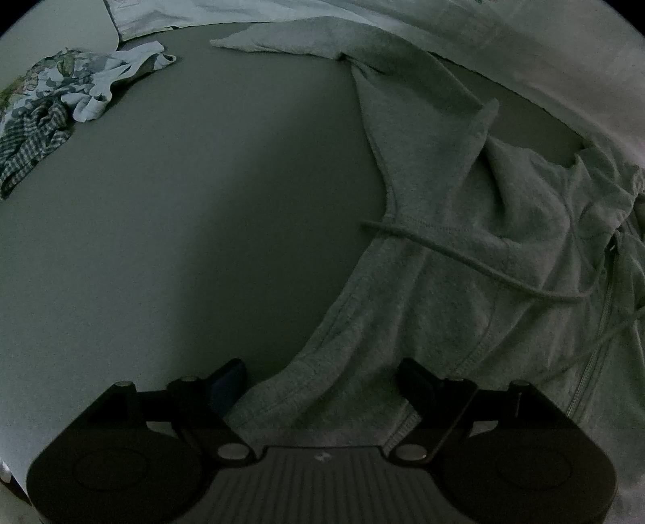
### Please tell me whether the grey table at (182, 242) or pixel (221, 62) is farther from the camera.
Pixel (221, 62)

### So how far is the grey zip hoodie at (456, 242) from pixel (211, 169)? Round it.
Approx. 7 inches

### How far back from the lens is the grey zip hoodie at (456, 242)? Round it.
Approx. 7 inches

### Which lies at the greater depth: pixel (325, 121) or pixel (282, 379)?
Pixel (325, 121)

### 4 inches — is pixel (239, 238) closer than that to the camera?
No

### What's the length of the vector from pixel (239, 238) to pixel (325, 121)? Round it.
Approx. 5 inches

### Camera distance of pixel (211, 169)? Round it.
Approx. 8 inches

